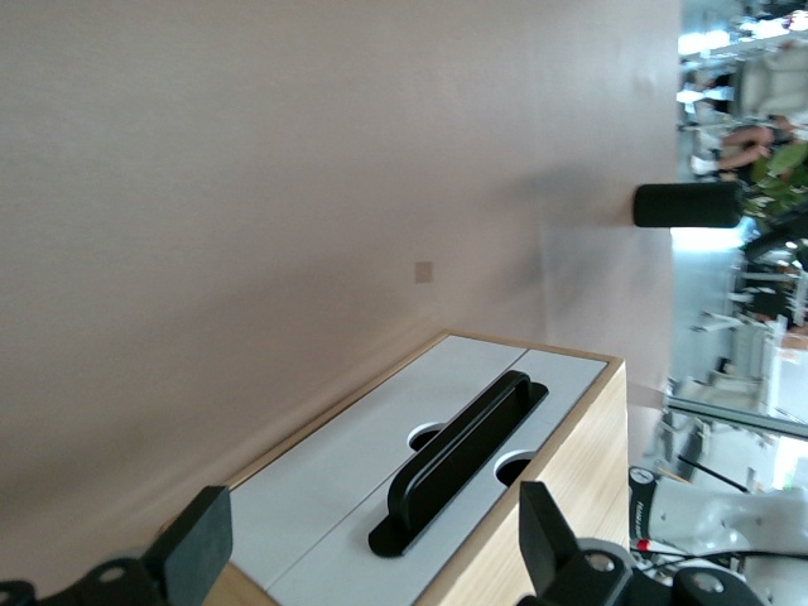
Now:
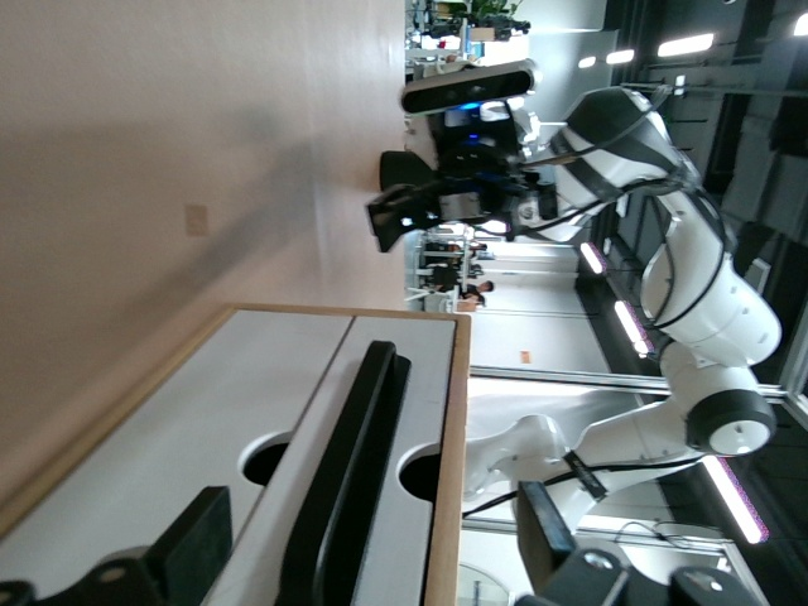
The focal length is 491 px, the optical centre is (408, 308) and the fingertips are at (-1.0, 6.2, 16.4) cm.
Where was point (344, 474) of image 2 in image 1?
[442, 449]
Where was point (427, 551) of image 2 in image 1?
[487, 512]
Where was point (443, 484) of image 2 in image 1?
[521, 477]
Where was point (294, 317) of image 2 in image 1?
[486, 345]
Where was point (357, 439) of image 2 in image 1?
[461, 432]
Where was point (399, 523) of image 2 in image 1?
[479, 493]
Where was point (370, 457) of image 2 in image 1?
[478, 449]
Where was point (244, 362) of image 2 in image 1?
[438, 374]
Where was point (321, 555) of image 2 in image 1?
[409, 488]
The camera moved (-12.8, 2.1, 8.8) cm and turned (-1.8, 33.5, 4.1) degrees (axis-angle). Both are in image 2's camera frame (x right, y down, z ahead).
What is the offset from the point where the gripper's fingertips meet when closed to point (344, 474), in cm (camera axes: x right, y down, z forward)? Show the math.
In image 1: (442, 449)
Lens distortion: small
With the camera's turn undone = (442, 449) rotated by (1.8, -33.5, -4.1) degrees = (143, 459)
Shift in x = 143 - 344 = -201 px
Pixels from centre = 143 - 408 = -265 px
Depth = (focal length · move right - pixels from centre · move ahead) / shift = (491 · (-12.8) - (-265) · 8.8) / (-201) = (-6284.8 - (-2332)) / (-201) = -3952.8 / (-201) = 19.7 cm
Right of the camera = (x - centre x) · depth / focal length = (344 - 408) · 19.7 / 491 = -2.6 cm
Down from the camera = (y - centre y) · depth / focal length = (474 - 308) · 19.7 / 491 = 6.7 cm
Offset = (right, down, depth) - fingertips = (-2.6, 6.7, 19.7) - (-1.0, 6.2, 16.4) = (-1.6, 0.5, 3.3) cm
Would the fingertips close on that exact spot? no
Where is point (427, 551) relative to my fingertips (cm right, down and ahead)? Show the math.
In image 1: (487, 512)
Lens distortion: small
With the camera's turn undone = (487, 512) rotated by (1.8, -33.5, -4.1) degrees = (203, 512)
Shift in x = 203 - 427 = -224 px
Pixels from centre = 203 - 408 = -205 px
Depth = (focal length · move right - pixels from centre · move ahead) / shift = (491 · (-12.8) - (-205) · 8.8) / (-224) = (-6284.8 - (-1804)) / (-224) = -4480.8 / (-224) = 20.0 cm
Right of the camera = (x - centre x) · depth / focal length = (427 - 408) · 20.0 / 491 = 0.8 cm
Down from the camera = (y - centre y) · depth / focal length = (551 - 308) · 20.0 / 491 = 9.9 cm
Offset = (right, down, depth) - fingertips = (0.8, 9.9, 20.0) - (-1.0, 6.2, 16.4) = (1.8, 3.7, 3.6) cm
Would the fingertips close on that exact spot? no
